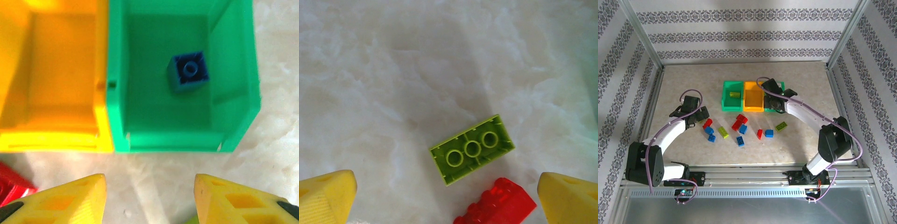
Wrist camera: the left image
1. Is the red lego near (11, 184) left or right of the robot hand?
left
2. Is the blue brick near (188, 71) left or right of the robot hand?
right
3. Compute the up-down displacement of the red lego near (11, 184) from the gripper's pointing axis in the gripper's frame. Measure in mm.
down: 77
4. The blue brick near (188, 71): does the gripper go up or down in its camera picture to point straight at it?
up
